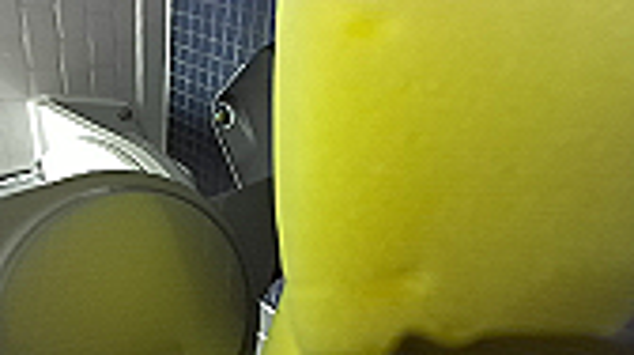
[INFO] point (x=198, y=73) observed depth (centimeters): 109
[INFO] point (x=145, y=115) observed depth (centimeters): 115
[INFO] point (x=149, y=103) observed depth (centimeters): 114
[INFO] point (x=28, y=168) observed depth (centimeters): 93
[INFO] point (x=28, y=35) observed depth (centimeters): 82
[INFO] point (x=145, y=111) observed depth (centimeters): 115
